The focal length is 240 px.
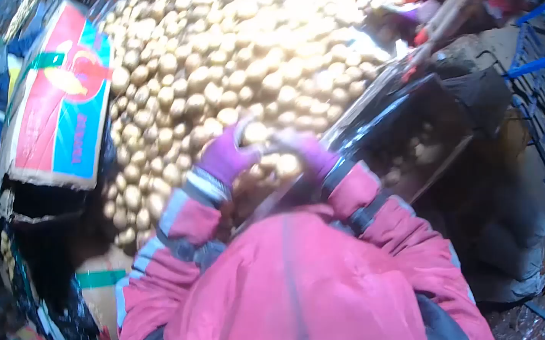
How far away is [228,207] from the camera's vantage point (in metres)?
0.577

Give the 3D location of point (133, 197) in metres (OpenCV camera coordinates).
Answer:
(-0.324, 0.065, 0.474)

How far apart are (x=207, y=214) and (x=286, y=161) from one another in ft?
0.535

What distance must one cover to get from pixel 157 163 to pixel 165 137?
67mm

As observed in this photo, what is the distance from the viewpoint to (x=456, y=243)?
7.964ft

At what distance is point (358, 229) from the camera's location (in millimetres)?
348

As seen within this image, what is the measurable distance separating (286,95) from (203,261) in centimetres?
39.3

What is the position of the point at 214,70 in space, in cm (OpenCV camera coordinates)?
(-14.3, -23.3, 51.0)

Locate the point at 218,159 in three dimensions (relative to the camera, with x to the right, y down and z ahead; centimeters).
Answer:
(-8.6, -1.6, 36.5)

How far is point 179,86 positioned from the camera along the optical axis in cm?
49.4

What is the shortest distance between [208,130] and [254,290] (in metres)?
0.408

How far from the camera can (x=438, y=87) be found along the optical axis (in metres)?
0.665

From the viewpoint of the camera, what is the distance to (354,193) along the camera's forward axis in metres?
0.378

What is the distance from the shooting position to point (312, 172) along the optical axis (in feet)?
1.330

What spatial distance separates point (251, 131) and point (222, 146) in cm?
6.9

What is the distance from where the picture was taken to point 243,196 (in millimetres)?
564

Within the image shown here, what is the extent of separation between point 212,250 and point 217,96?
34.1cm

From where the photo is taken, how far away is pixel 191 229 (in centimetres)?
33.2
